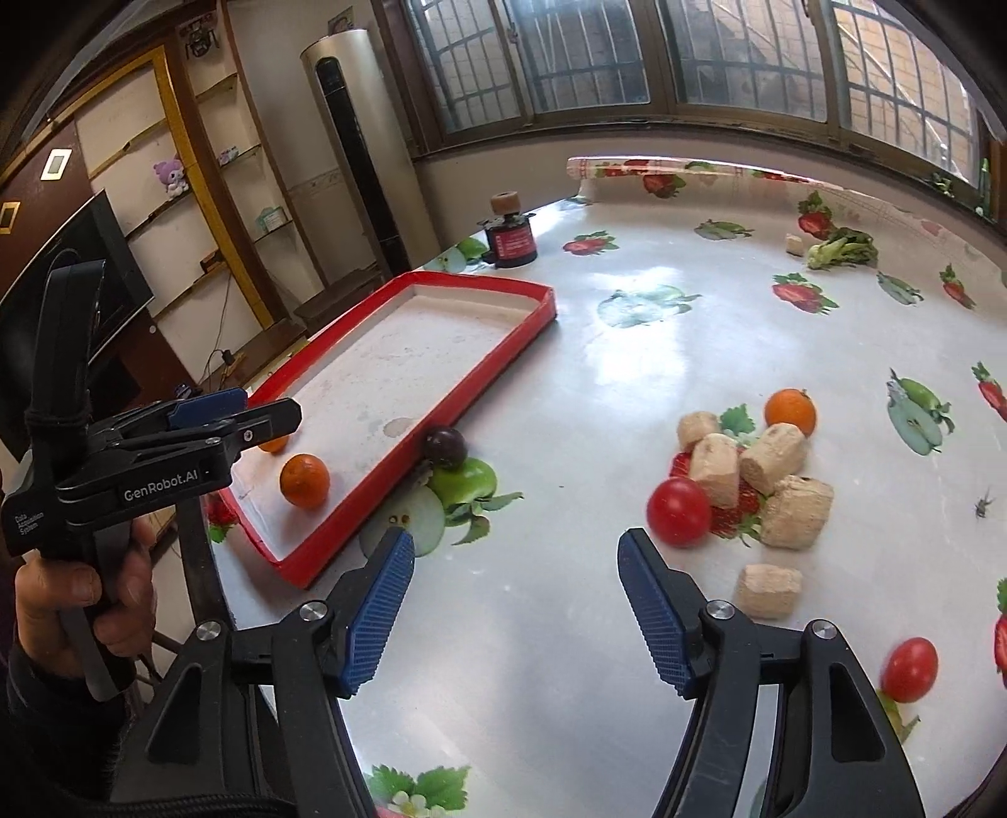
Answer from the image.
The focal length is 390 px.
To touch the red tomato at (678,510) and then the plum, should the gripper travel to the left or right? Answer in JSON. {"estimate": "left"}
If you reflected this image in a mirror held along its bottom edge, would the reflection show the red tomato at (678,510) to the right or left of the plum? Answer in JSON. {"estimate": "right"}
